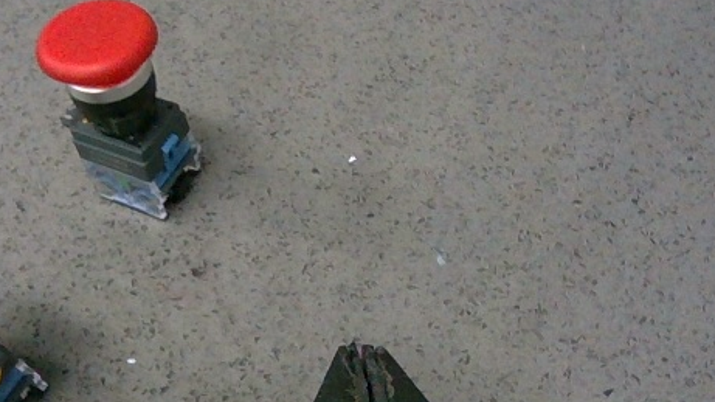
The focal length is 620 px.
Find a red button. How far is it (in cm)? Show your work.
Pixel: (96, 44)
Endpoints: (37, 43), (155, 43)
Size in pixels = 155 - 37 = 118 px
Actual size ≈ 3.7 cm
Depth = focal length * actual size / size in pixels = 620 * 3.7 / 118 = 19.4 cm
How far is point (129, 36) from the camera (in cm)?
19.3
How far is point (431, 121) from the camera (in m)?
0.271
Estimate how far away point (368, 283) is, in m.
0.227
